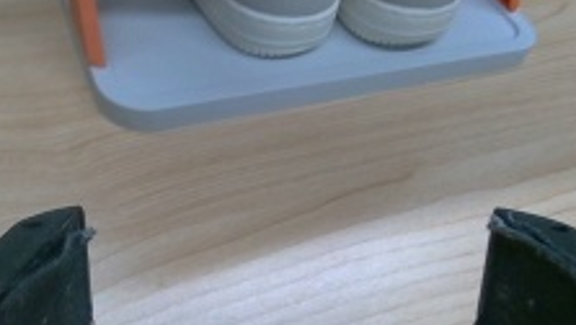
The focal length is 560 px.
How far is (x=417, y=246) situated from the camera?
0.228 metres

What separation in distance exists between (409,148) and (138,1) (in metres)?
0.148

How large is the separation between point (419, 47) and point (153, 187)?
0.159m

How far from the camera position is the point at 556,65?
0.334 meters

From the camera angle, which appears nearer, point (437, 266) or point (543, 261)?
point (543, 261)

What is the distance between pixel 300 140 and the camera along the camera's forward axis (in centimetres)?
25.2

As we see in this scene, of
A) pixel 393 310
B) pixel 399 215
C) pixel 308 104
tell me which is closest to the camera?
pixel 393 310

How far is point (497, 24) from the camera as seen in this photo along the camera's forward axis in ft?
1.081

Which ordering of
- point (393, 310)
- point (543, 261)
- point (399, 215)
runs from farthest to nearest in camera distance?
point (399, 215) > point (393, 310) > point (543, 261)

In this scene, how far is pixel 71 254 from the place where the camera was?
0.268 ft

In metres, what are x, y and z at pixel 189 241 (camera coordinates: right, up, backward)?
(-0.037, -0.029, -0.204)

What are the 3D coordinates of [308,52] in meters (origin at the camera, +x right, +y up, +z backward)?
(0.009, 0.052, -0.278)

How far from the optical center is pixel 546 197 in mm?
263

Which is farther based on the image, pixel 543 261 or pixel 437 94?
pixel 437 94

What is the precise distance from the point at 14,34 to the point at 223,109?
0.347 feet

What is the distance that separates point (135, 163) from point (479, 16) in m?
0.214

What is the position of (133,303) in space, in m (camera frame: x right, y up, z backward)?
(-0.053, -0.048, -0.184)

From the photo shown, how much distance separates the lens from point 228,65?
10.28 inches

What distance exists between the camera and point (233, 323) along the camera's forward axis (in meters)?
0.187

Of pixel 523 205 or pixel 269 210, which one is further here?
pixel 523 205

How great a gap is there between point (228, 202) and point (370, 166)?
0.068 meters

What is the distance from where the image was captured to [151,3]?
0.910 feet

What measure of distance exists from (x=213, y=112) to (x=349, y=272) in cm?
9.0
